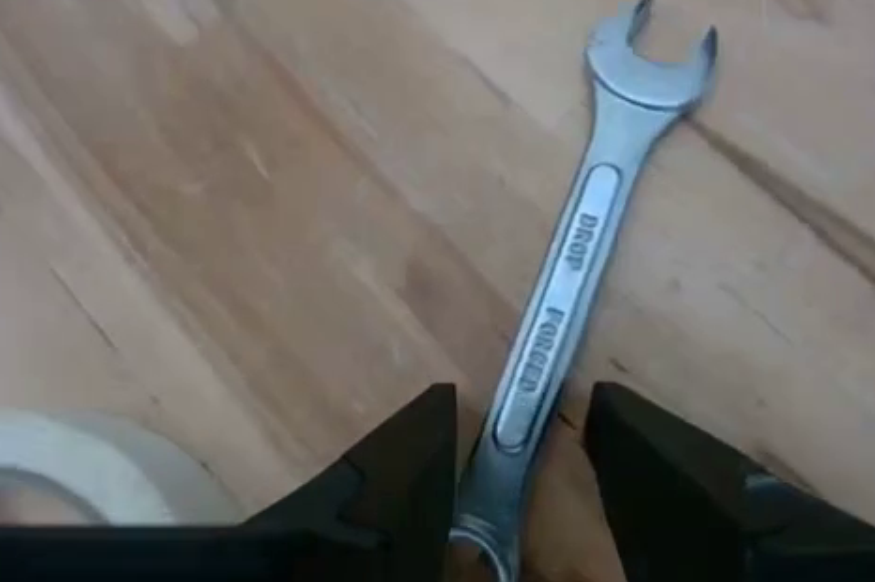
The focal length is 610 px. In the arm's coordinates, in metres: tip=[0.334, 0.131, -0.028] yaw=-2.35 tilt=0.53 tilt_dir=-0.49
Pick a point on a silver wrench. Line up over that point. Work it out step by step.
Silver wrench: at (579, 323)
Going straight down, the gripper lands at: (528, 401)
Gap right in the image ≈ 0.009 m
Gap up in the image ≈ 0.012 m
Image right, in the arm's axes = (cos(yaw), sin(yaw)) = (cos(-2.35), sin(-2.35)) = (-0.703, -0.711)
Image up, in the arm's axes = (-sin(yaw), cos(yaw)) = (0.711, -0.703)
Move = gap right · image right + gap up · image up = 0.009 · (-0.703, -0.711) + 0.012 · (0.711, -0.703) = (0.002, -0.015) m
Target = tip + move = (0.334, 0.131) + (0.002, -0.015) = (0.336, 0.116) m
Distance to move = √(0.002² + (-0.015)²) = 0.015 m
Lined up already (within 0.02 m)? 0.015 < 0.02, so yes
